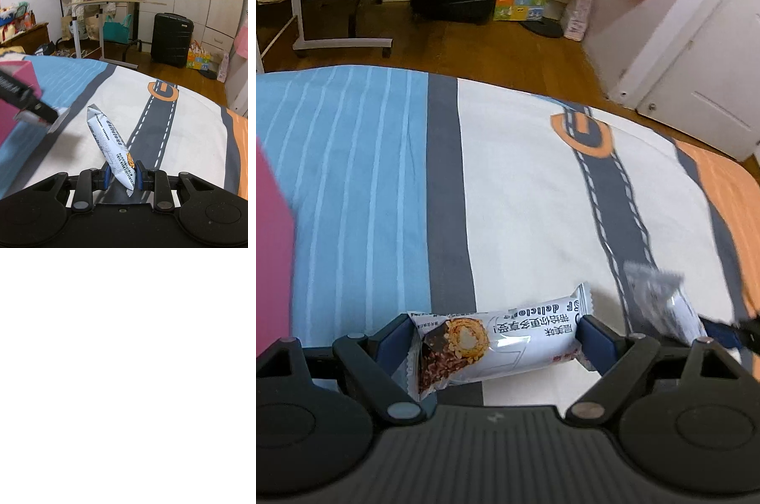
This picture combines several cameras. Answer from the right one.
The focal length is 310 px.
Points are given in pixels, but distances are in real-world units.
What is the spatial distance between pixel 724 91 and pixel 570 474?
1390 mm

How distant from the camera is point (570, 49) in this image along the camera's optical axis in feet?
3.814

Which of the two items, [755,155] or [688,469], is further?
[755,155]

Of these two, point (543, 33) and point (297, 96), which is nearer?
point (297, 96)

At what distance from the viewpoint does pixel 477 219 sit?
244mm

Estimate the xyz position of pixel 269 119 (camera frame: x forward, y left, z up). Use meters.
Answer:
(0.220, 0.230, 0.129)

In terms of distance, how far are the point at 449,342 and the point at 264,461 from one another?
0.101m

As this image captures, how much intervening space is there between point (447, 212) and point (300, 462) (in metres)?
0.210

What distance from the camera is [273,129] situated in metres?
0.217

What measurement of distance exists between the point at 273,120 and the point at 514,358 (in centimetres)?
29.8

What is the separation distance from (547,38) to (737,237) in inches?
48.29

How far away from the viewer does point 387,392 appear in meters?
0.065

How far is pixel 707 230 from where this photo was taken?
322 mm

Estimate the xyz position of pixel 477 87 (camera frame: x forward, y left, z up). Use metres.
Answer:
(0.300, 0.031, 0.174)

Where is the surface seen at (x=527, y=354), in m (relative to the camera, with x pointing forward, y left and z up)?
(0.142, -0.009, -0.048)

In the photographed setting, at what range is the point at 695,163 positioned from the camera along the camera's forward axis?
0.372 meters

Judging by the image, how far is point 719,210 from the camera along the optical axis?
1.141 feet

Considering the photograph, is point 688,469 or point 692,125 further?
point 692,125

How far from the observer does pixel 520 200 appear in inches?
10.29

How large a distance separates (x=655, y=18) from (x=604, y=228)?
38.34 inches

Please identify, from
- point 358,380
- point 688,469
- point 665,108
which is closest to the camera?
point 688,469

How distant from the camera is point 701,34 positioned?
27.80 inches

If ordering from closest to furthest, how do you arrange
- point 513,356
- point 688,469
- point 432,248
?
point 688,469 → point 513,356 → point 432,248
